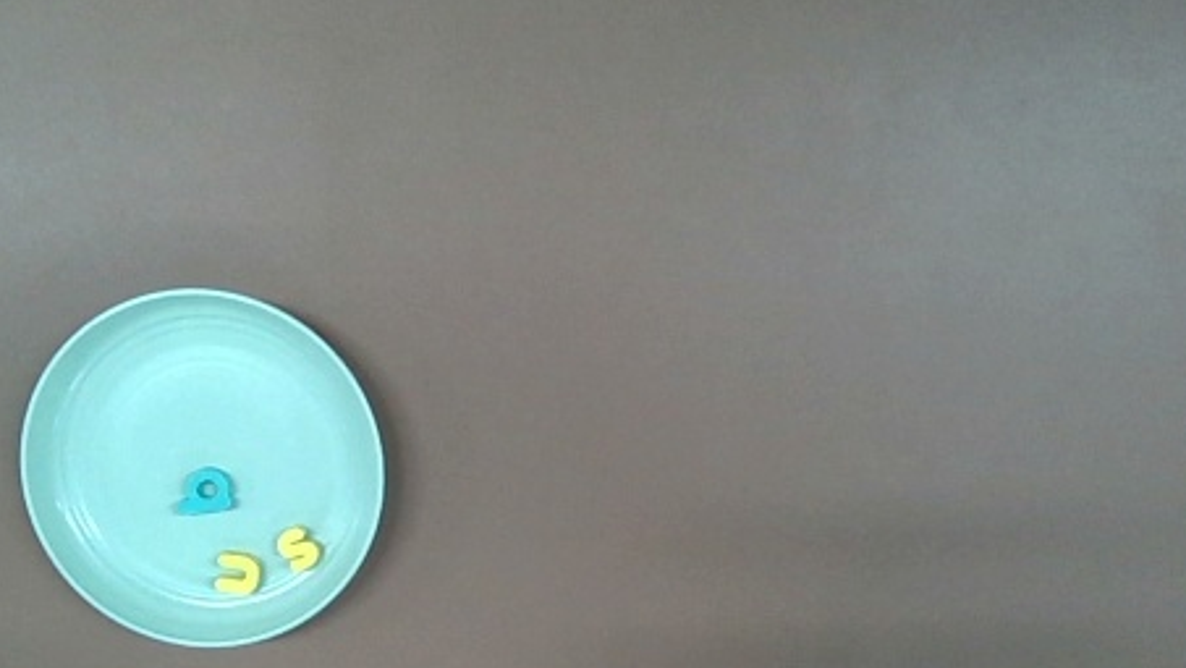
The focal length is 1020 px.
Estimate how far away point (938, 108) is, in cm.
54.1
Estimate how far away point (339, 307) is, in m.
0.561
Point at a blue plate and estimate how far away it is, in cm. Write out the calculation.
Position in the image: (205, 389)
Edge pixels: (22, 467), (380, 467)
Apparent span = 380 - 22 = 358 px
Real span ≈ 19.7 cm
Distance from the camera = focal length · real span / apparent span = 1020 · 19.7 / 358 = 56.1 cm
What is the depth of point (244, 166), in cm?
54.6
